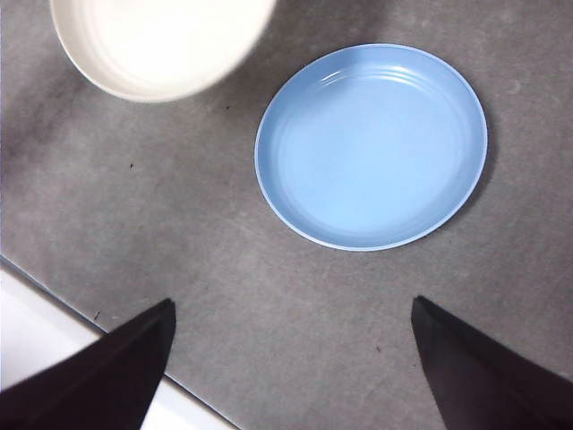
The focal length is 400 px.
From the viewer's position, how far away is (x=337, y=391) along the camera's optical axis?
31.8 cm

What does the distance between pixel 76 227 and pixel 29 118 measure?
0.175 m

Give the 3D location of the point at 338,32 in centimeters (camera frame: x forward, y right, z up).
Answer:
(42.6, 4.8, 19.1)

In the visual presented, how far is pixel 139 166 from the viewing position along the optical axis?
43.3 cm

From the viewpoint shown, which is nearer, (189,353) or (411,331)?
(411,331)

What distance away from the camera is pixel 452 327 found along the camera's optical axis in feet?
0.326

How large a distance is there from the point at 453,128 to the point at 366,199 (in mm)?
97

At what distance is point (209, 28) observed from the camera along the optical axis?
37.6 centimetres

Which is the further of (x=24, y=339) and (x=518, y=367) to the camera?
(x=24, y=339)

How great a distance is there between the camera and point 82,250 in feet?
1.370

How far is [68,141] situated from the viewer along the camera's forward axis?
469 millimetres

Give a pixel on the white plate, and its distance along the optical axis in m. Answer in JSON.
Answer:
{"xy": [157, 40], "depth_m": 0.384}

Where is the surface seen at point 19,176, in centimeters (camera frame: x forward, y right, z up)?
(47.2, -31.9, 4.4)

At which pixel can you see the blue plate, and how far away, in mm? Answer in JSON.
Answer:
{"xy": [372, 144], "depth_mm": 372}

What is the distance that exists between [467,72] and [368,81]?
0.298ft

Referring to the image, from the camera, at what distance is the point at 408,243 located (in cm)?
34.1

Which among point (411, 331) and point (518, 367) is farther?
point (411, 331)

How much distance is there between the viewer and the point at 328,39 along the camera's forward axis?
0.427 m

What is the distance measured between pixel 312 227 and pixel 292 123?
109 mm
